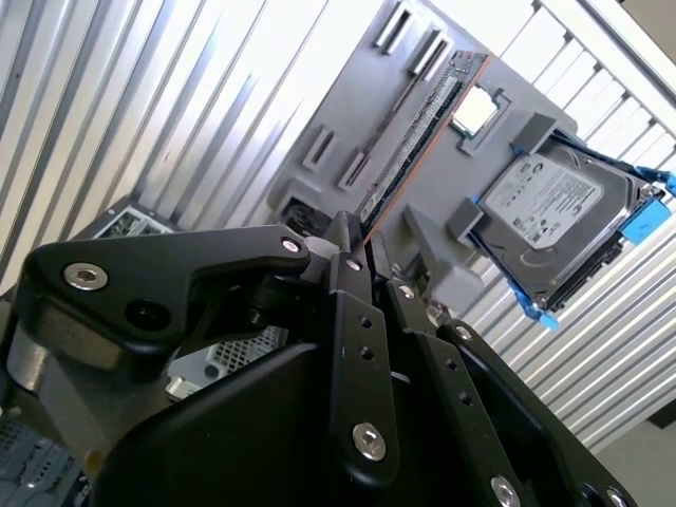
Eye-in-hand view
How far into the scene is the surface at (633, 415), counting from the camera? Around 21.7 inches.
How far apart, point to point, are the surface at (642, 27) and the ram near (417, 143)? Around 13.7 inches.
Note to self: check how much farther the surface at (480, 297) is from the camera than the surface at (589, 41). Around 4.3 inches.
